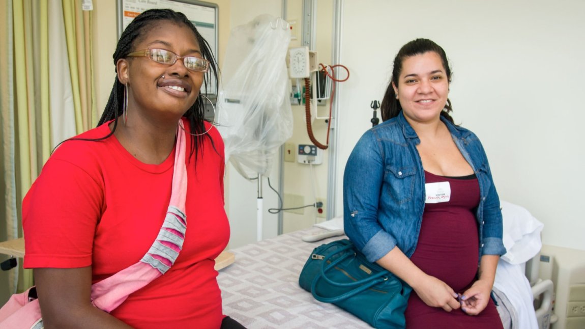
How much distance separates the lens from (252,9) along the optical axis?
314 cm

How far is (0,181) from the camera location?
2.20 meters

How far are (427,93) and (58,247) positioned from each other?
1147mm

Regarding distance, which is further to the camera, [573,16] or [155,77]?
[573,16]

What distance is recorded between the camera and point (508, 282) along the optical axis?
162 cm

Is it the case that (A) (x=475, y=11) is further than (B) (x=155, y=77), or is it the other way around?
(A) (x=475, y=11)

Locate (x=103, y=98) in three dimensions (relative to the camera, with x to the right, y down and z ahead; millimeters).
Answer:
(-1164, -409, 2652)

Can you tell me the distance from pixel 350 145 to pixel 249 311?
4.87ft

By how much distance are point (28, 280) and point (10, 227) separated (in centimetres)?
31

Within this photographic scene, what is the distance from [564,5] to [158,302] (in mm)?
2021

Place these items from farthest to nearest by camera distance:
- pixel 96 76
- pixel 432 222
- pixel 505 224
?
pixel 96 76
pixel 505 224
pixel 432 222

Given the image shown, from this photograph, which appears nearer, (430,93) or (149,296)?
(149,296)

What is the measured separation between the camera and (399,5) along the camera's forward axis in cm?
239

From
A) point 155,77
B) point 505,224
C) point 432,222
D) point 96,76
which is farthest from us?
point 96,76

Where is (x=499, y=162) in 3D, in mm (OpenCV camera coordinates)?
(1015, -9, 2113)

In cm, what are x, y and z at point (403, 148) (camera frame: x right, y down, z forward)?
(37, -5, 143)

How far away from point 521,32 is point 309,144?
1364 mm

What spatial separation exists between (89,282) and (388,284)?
0.87 meters

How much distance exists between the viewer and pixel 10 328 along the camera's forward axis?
842 millimetres

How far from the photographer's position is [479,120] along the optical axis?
216cm

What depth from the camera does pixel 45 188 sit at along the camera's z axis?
2.63 ft

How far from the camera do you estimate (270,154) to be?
2453 millimetres

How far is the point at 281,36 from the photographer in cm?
231
